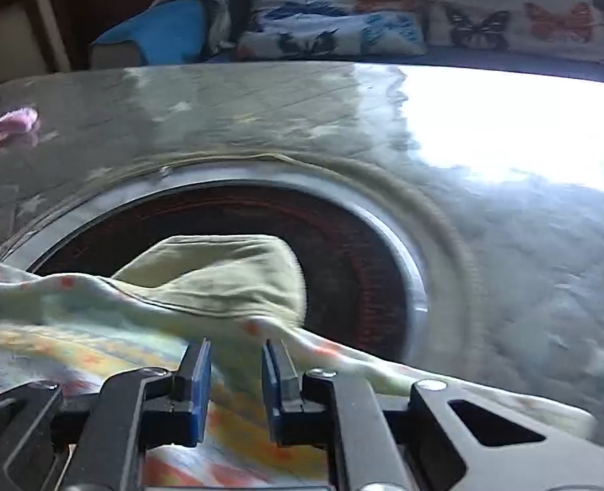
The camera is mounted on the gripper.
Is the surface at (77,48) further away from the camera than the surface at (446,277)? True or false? True.
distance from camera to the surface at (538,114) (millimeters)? 368 mm.
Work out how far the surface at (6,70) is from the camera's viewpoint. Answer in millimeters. 2596 mm.
